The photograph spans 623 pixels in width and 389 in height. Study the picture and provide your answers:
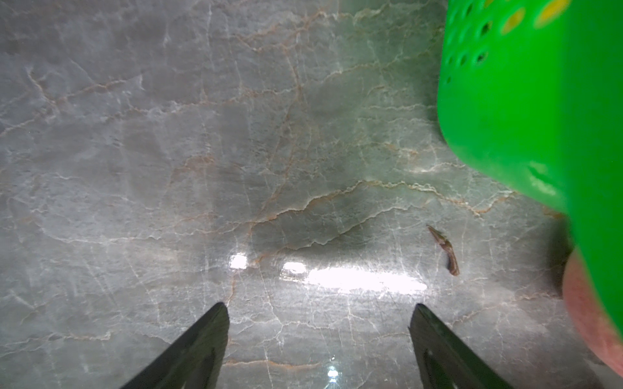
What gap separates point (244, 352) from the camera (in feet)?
0.428

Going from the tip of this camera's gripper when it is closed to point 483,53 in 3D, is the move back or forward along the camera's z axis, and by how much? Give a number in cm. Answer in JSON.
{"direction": "back", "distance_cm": 3.2}

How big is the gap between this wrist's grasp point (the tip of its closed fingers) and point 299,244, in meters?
0.035

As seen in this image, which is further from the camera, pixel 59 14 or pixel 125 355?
pixel 125 355

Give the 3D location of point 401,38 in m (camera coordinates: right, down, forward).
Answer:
(0.040, -0.068, 0.102)

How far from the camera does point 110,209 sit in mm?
110

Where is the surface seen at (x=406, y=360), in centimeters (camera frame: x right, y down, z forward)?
(5.7, 10.0, 13.8)

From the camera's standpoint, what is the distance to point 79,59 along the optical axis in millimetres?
97

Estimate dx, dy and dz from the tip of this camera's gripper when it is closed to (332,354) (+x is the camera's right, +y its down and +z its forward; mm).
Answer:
(10, 43, 39)

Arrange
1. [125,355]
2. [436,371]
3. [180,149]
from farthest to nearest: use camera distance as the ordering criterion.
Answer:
[125,355] → [180,149] → [436,371]

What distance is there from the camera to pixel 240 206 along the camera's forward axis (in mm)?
114

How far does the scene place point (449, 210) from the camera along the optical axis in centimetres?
12.0

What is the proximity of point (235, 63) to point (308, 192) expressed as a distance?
0.067m

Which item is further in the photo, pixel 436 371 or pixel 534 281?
pixel 534 281

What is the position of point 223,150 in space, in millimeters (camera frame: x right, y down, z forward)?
(-46, -20, 108)

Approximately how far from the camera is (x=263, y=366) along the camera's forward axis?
0.436 ft

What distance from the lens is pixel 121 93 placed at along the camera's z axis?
3.97 inches

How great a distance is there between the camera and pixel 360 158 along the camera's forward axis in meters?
0.112

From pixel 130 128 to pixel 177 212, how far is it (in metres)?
0.043

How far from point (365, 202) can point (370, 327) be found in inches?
2.88

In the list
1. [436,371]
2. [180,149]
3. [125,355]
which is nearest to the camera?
[436,371]

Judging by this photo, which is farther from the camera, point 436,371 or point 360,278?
point 360,278

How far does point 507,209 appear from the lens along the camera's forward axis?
4.79 inches

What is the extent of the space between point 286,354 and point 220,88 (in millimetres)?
144

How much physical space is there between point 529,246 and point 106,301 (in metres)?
0.243

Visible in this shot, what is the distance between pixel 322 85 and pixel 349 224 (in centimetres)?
6.8

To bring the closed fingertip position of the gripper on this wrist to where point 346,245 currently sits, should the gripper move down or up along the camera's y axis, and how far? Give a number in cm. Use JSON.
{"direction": "up", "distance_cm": 2.3}
